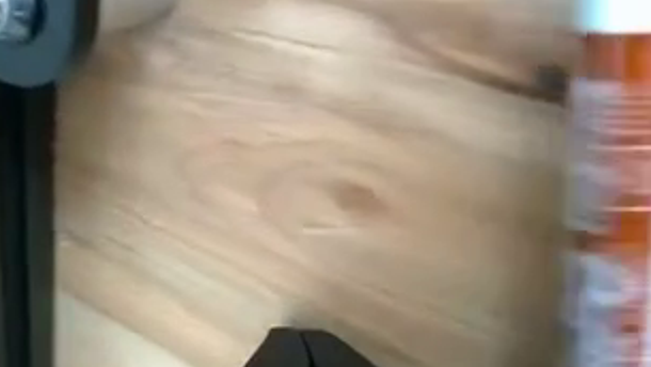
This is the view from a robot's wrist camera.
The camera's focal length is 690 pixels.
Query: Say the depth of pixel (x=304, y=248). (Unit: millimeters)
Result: 104 millimeters
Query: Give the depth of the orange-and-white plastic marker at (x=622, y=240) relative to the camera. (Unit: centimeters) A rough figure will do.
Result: 8 centimeters
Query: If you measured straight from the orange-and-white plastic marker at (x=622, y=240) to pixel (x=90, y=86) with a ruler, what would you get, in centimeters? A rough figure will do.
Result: 8 centimeters
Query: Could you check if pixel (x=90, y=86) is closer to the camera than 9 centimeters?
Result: No
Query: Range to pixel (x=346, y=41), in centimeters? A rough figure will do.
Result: 9 centimeters
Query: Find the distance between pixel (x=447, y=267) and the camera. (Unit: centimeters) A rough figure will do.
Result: 10 centimeters
